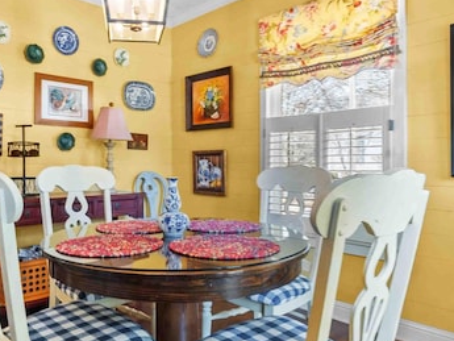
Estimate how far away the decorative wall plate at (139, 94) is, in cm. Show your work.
Endpoints: (123, 96), (156, 96)
True span ≈ 31.6 cm
Span in the image = 156 - 123 = 33 px
Focal length ≈ 390 px
Distance = focal length · true span / span in the image = 390 · 31.6 / 33 = 373.5 cm
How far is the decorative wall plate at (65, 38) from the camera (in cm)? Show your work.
Endpoints: (65, 25), (65, 55)
True span ≈ 24.9 cm
Span in the image = 55 - 25 = 30 px
Distance = focal length · true span / span in the image = 390 · 24.9 / 30 = 323.7 cm
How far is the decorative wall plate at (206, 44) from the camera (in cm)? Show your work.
Endpoints: (207, 28), (207, 57)
True span ≈ 25.9 cm
Span in the image = 57 - 28 = 29 px
Distance = focal length · true span / span in the image = 390 · 25.9 / 29 = 348.3 cm
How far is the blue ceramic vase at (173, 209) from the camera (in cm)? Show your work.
Endpoints: (166, 179), (182, 236)
True span ≈ 25.2 cm
Span in the image = √((182 - 166)² + (236 - 179)²) = 59 px
Distance = focal length · true span / span in the image = 390 · 25.2 / 59 = 166.6 cm
